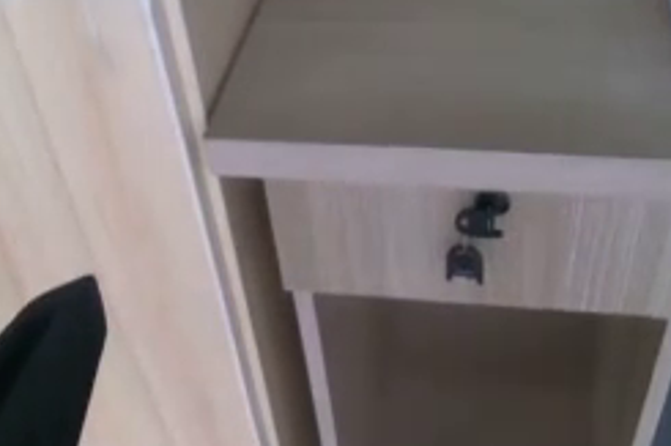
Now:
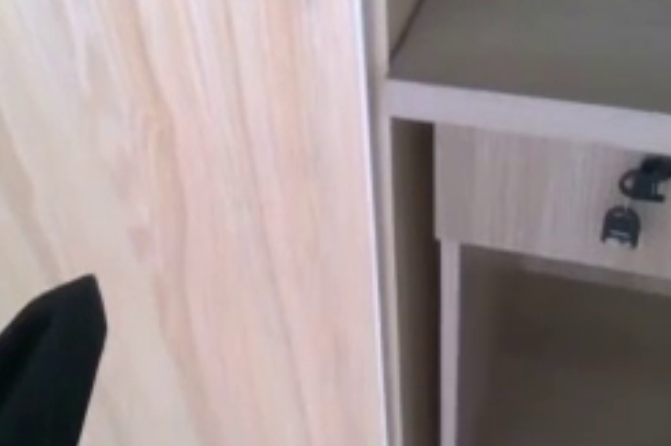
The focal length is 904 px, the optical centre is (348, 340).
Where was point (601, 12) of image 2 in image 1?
[421, 47]
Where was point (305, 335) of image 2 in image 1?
[169, 398]
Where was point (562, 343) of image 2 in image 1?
[447, 362]
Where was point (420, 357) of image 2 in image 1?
[295, 403]
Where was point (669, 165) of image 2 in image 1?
[503, 200]
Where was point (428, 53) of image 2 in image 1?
[247, 106]
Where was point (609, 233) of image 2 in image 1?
[454, 271]
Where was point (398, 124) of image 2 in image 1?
[227, 182]
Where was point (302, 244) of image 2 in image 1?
[150, 309]
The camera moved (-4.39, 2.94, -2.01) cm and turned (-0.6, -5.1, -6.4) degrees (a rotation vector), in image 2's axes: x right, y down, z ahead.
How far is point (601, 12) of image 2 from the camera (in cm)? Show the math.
Same point in image 1: (421, 47)
Lens distortion: small
Corrected for the turn = (421, 47) rotated by (0.6, 5.1, 6.4) degrees = (536, 47)
Parallax in x = 536 - 601 = -65 px
Pixels from centre = 536 - 348 = 188 px
Depth = (focal length * move right - pixels from centre * move ahead) / parallax = (904 * (-4.39) - 188 * (-2.01)) / (-65) = (-3968.56 - (-377.88)) / (-65) = -3590.68 / (-65) = 55.2 cm
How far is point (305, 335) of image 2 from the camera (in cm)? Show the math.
Same point in image 1: (169, 398)
Lens distortion: small
Corrected for the turn = (169, 398) rotated by (0.6, 5.1, 6.4) degrees = (247, 372)
Parallax in x = 247 - 305 = -58 px
Pixels from centre = 247 - 348 = -101 px
Depth = (focal length * move right - pixels from centre * move ahead) / parallax = (904 * (-4.39) - (-101) * (-2.01)) / (-58) = (-3968.56 - 203.01) / (-58) = -4171.57 / (-58) = 71.9 cm
